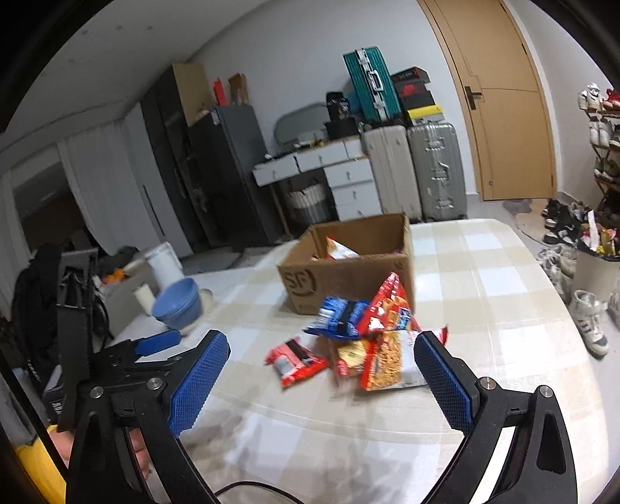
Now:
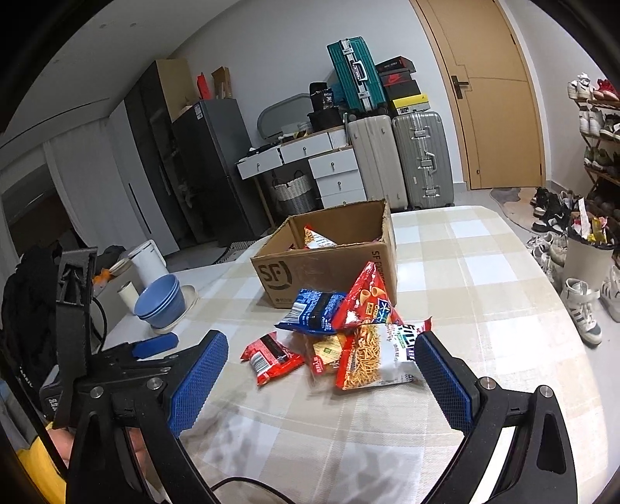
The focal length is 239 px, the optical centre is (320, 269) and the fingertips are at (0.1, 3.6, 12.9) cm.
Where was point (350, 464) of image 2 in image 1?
[365, 461]
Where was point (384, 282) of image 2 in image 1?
[405, 291]
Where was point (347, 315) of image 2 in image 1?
[371, 322]
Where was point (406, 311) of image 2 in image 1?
[423, 319]
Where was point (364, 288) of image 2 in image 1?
[387, 297]
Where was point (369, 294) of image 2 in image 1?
[391, 303]
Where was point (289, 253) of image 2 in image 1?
[315, 262]
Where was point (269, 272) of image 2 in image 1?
[294, 280]
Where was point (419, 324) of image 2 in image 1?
[436, 331]
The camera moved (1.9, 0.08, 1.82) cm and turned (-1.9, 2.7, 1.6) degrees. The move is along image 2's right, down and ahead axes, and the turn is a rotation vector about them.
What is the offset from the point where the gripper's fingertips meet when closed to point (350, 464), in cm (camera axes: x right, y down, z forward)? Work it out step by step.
In image 1: (365, 461)
Lens distortion: too large to triangulate
Depth ≈ 16.3 cm
Right of the camera ≈ 2.7 cm
Down from the camera ≈ 17.9 cm
From the fingertips = (right, down, depth) - fingertips = (2.7, 17.9, 16.3) - (0.1, 3.6, 12.9) = (2.6, 14.3, 3.4) cm
Between the fingers? no
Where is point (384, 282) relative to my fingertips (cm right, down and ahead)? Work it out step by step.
In image 1: (405, 291)
Lens distortion: small
Corrected for the turn = (405, 291) rotated by (1.9, -2.7, -1.6) degrees = (393, 281)
Parallax in x = 393 - 384 = 9 px, too small to triangulate
Depth ≈ 30.2 cm
Right of the camera = (x - centre x) × depth / focal length = (384 - 320) × 30.2 / 239 = 8.1 cm
Down from the camera = (y - centre y) × depth / focal length = (282 - 269) × 30.2 / 239 = 1.6 cm
From the fingertips = (right, down, depth) - fingertips = (8.1, 1.6, 30.2) - (0.1, 3.6, 12.9) = (8.0, -2.0, 17.3) cm
Between the fingers? no
